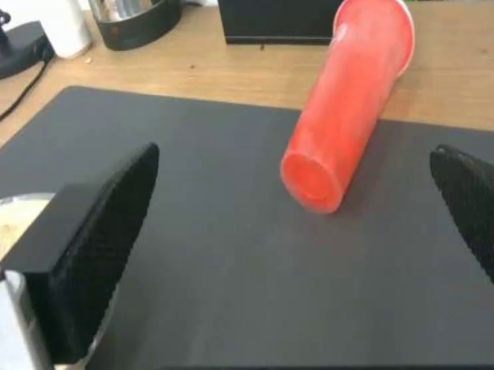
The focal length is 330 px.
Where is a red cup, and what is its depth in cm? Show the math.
Pixel: (372, 45)
Edge pixels: (314, 87), (381, 112)
Size in the image = sqrt((381 - 314)^2 + (112 - 87)^2) = 72 px
Actual size ≈ 6.5 cm
Distance from the camera = focal length * actual size / size in the image = 330 * 6.5 / 72 = 29.8 cm
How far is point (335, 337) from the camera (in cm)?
22.4
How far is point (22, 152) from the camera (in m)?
0.44
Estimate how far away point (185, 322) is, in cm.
25.0
